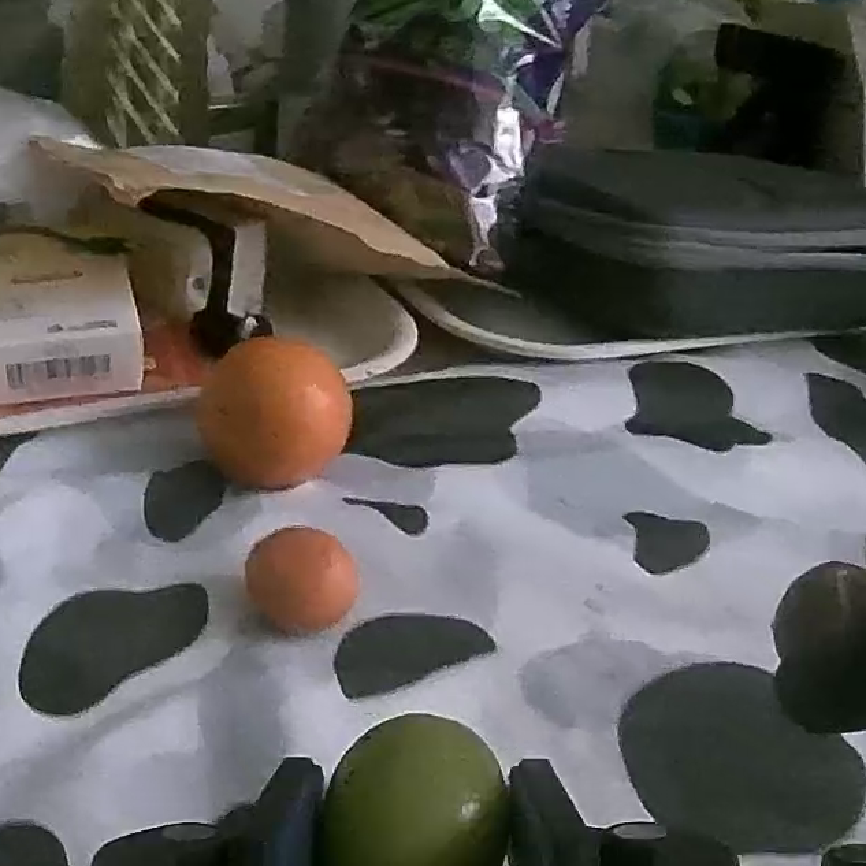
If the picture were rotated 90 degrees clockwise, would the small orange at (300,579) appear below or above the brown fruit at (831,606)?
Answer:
Above.
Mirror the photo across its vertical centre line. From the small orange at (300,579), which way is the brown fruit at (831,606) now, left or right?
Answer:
Left.
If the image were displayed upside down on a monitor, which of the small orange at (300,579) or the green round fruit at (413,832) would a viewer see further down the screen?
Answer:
The small orange.
